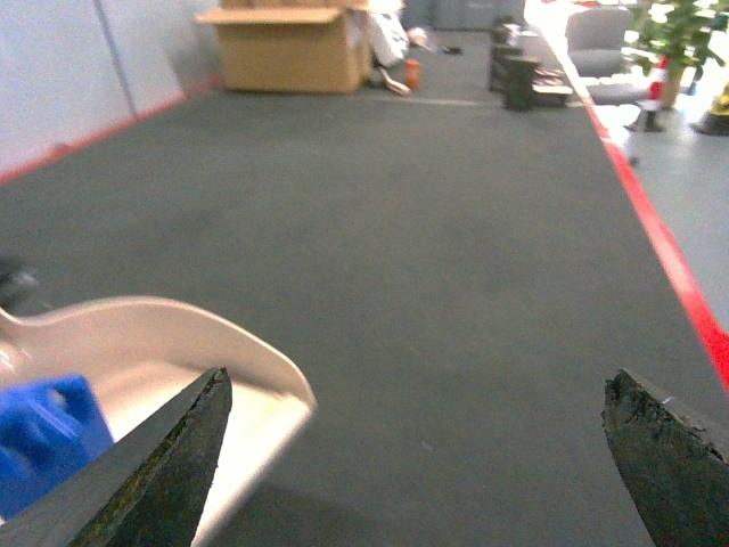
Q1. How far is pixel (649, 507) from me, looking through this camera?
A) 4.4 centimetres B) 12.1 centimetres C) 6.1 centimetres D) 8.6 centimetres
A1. D

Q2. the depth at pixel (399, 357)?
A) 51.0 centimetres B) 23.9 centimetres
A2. A

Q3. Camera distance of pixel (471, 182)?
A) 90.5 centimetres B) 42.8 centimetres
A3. A

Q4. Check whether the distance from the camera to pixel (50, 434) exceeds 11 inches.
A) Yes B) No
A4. B

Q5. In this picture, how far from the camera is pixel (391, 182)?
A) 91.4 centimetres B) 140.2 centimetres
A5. A

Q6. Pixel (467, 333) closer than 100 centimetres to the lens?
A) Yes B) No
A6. A

